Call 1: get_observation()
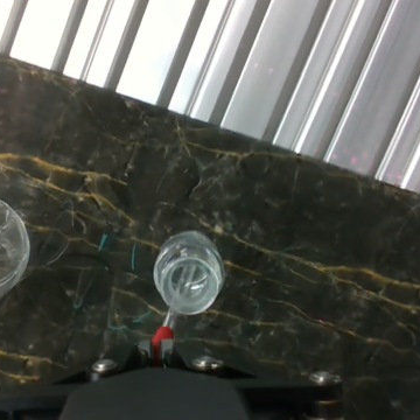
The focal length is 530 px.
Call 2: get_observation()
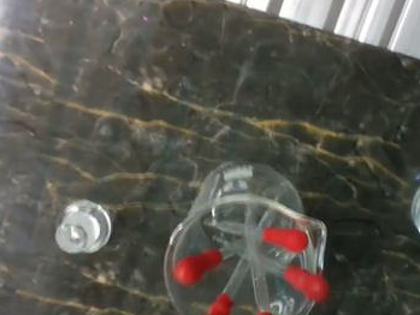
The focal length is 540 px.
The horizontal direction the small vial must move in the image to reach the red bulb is right.
